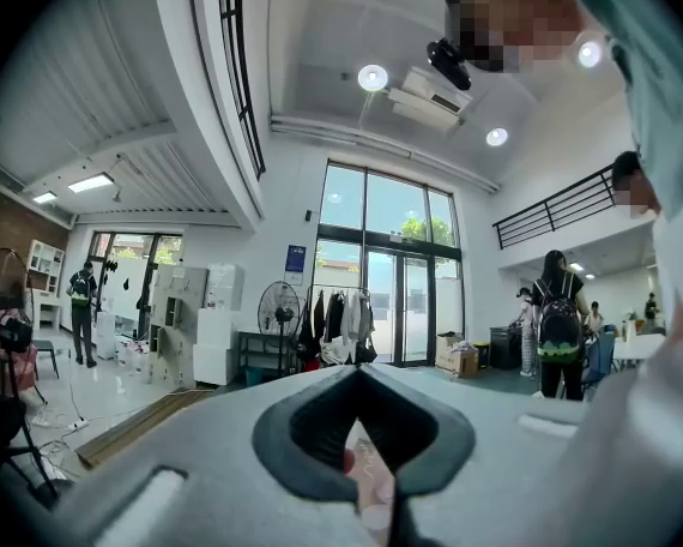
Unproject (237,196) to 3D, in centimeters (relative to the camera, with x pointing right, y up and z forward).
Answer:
(-129.4, 95.7, 199.8)

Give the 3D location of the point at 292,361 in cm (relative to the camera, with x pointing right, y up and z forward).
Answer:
(-70.7, -125.4, 238.5)

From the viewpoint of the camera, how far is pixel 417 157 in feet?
11.657

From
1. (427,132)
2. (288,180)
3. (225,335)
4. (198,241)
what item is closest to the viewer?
(225,335)

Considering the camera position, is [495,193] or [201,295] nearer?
[201,295]

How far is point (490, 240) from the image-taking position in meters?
3.861

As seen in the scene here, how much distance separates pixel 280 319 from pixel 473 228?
473.5 cm

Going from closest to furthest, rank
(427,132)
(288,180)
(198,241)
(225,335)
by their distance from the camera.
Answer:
(225,335) < (198,241) < (288,180) < (427,132)

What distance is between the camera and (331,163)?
12.177ft

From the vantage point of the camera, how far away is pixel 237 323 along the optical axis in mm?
2369

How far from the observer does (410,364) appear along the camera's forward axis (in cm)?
319.7

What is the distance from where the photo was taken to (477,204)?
3995mm

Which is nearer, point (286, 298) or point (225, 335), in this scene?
point (225, 335)

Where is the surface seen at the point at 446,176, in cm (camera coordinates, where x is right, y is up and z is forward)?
(270.9, 257.2, 394.5)

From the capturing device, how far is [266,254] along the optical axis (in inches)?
111.96

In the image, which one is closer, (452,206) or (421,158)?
(421,158)

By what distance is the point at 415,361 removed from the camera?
3.232m

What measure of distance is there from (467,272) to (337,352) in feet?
11.101

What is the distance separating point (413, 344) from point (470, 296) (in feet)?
5.670

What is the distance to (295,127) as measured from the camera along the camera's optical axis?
10.151 feet

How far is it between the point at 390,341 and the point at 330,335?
4.491ft

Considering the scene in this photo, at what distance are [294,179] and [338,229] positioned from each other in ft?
4.276

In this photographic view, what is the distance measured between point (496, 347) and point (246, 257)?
16.491 feet
